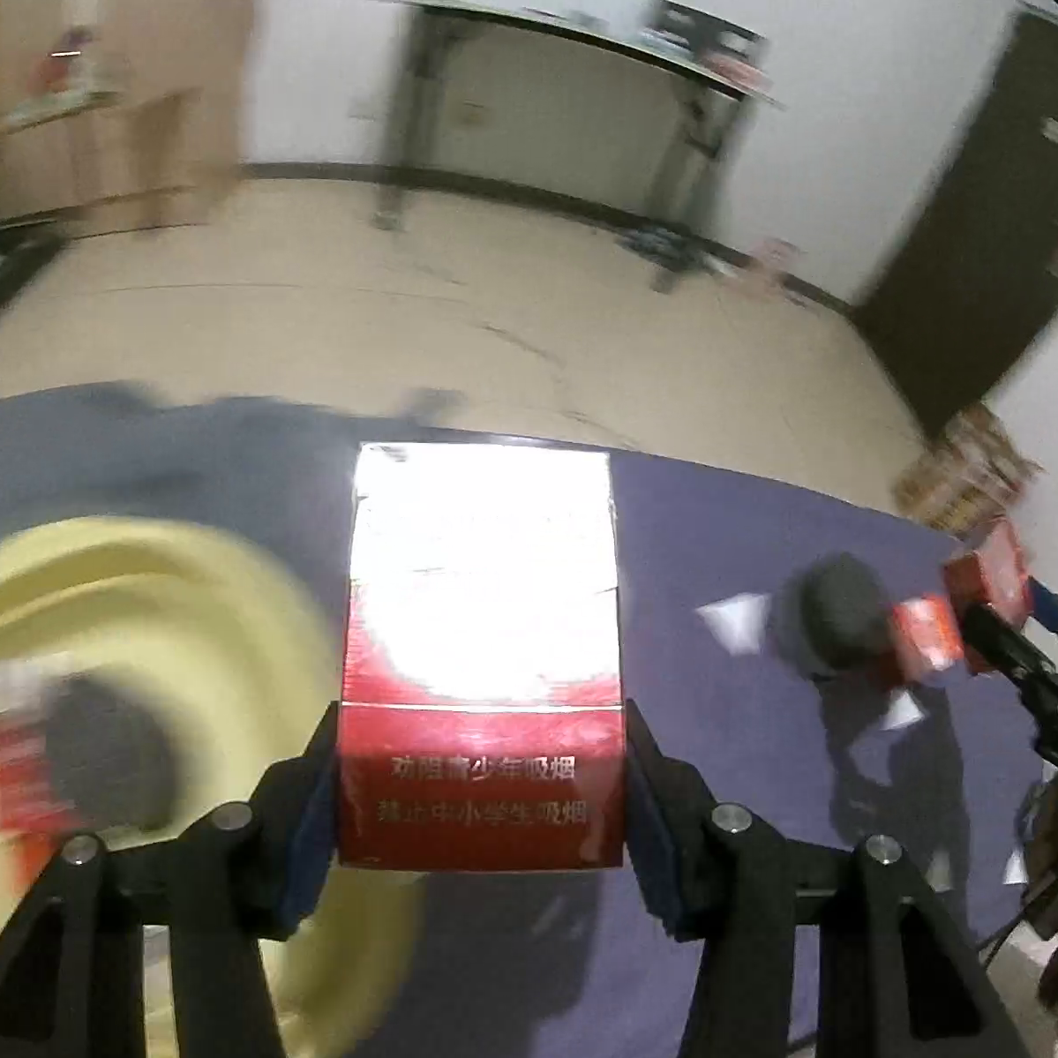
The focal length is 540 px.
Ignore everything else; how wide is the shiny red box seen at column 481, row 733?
5.3 cm
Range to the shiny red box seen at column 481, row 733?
9.7 cm
